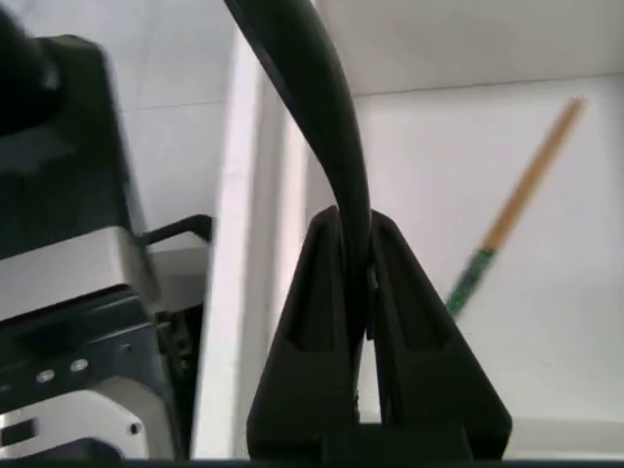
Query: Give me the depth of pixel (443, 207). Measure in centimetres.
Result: approximately 36.0 cm
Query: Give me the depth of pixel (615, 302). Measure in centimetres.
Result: approximately 30.6 cm
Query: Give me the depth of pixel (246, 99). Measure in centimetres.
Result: approximately 21.9 cm
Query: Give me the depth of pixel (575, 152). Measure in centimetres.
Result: approximately 34.5 cm
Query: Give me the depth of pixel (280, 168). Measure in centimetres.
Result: approximately 23.8 cm
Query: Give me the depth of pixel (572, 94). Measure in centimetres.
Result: approximately 35.9 cm
